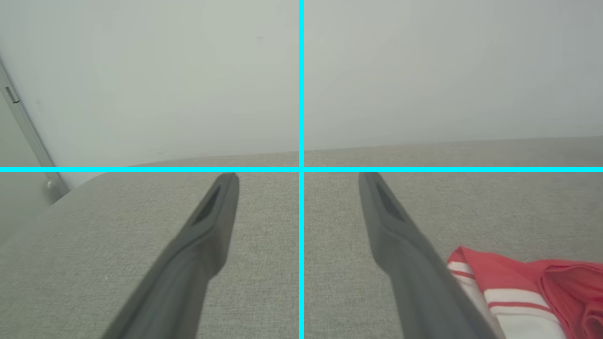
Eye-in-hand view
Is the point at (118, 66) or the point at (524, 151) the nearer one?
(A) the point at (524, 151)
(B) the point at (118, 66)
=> A
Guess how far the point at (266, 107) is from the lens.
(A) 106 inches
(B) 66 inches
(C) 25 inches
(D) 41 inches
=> C
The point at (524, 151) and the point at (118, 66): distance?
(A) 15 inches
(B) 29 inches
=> B
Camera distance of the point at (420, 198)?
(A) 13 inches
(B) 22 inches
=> A
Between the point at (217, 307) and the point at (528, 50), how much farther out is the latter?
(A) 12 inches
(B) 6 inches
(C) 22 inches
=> A
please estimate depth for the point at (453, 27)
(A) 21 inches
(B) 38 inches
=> A
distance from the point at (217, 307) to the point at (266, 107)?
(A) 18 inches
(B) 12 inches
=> A
